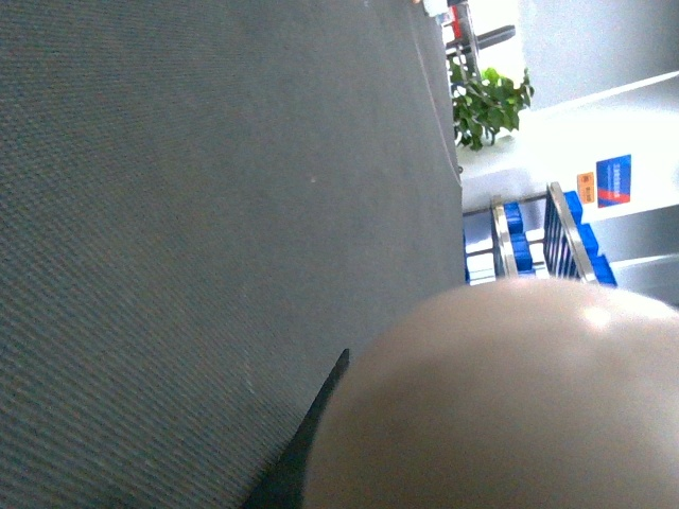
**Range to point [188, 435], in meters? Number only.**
0.142

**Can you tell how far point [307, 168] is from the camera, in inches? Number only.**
11.0

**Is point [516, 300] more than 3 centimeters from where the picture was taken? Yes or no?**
Yes

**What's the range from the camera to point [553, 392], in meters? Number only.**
0.057

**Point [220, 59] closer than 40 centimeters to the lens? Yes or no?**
Yes

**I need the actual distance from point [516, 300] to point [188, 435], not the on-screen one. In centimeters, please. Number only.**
12.0

